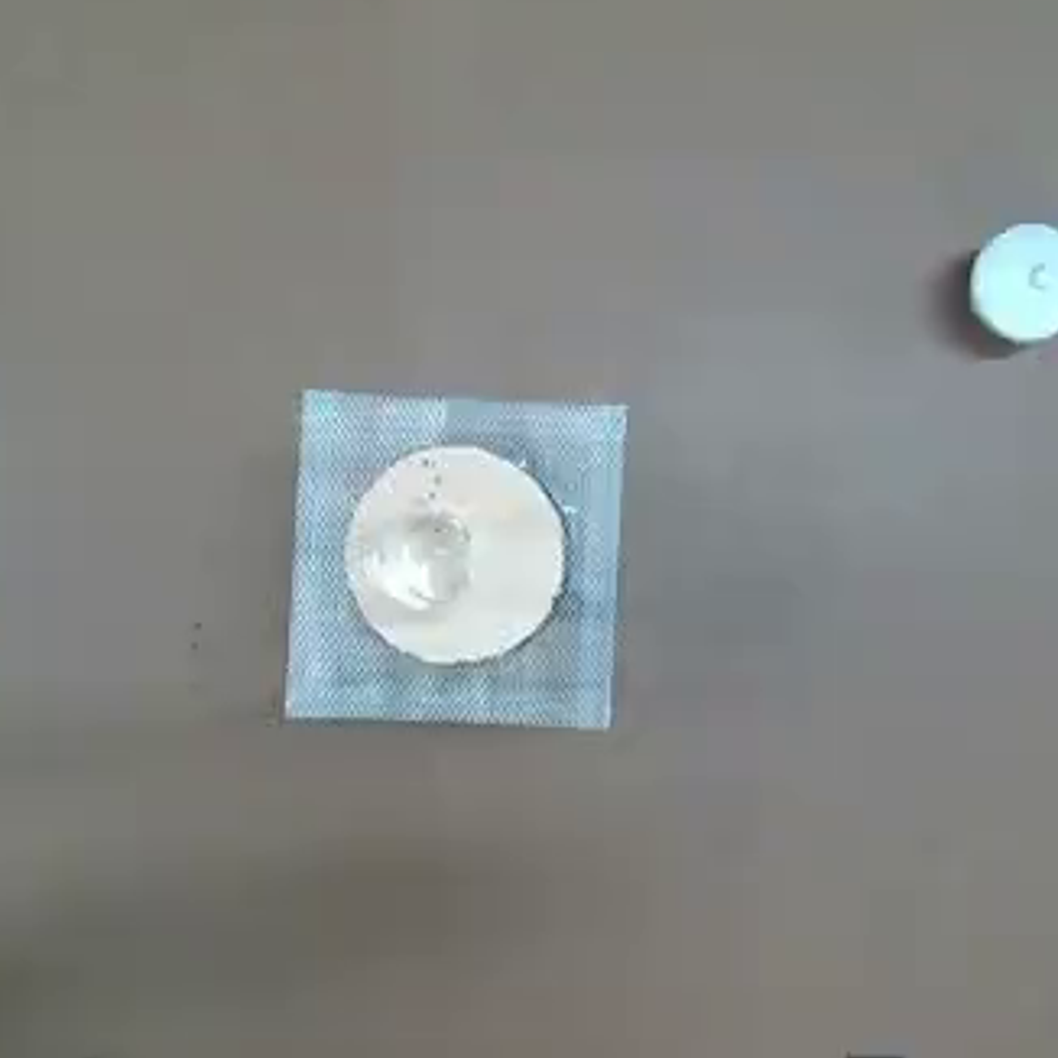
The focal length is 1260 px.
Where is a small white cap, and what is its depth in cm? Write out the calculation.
Position in the image: (1030, 280)
Edge pixels: (1030, 225), (1030, 342)
Apparent size = 342 − 225 = 117 px
Real size ≈ 5.2 cm
Depth = focal length × real size / apparent size = 1260 × 5.2 / 117 = 56.0 cm
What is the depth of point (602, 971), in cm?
61.5
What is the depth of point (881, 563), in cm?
59.9
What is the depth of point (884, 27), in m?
0.583
